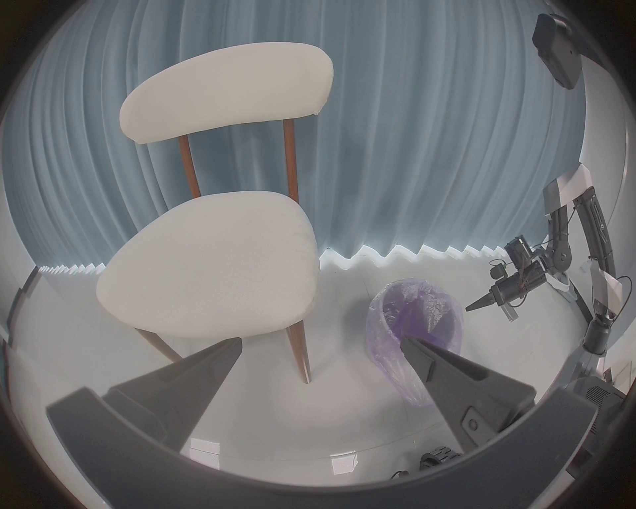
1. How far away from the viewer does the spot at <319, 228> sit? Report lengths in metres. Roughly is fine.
0.80 meters
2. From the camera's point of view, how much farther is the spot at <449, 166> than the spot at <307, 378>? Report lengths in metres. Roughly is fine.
0.15 meters
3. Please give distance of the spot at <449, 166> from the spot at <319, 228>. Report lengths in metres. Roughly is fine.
0.67 meters
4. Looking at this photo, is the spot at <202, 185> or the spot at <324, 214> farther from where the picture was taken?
The spot at <324, 214>
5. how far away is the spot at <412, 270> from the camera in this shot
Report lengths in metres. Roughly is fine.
0.89 meters
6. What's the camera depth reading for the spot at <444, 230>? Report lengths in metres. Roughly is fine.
0.88 meters
